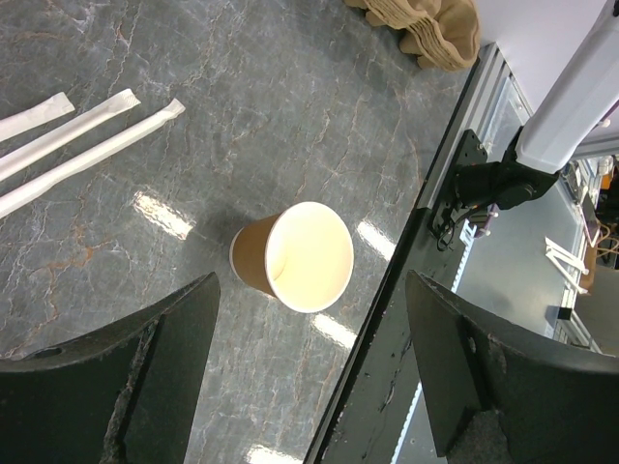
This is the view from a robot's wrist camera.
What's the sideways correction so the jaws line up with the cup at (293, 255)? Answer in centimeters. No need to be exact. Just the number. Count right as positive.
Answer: -2
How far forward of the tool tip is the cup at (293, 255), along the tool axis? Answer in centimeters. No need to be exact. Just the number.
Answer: 15
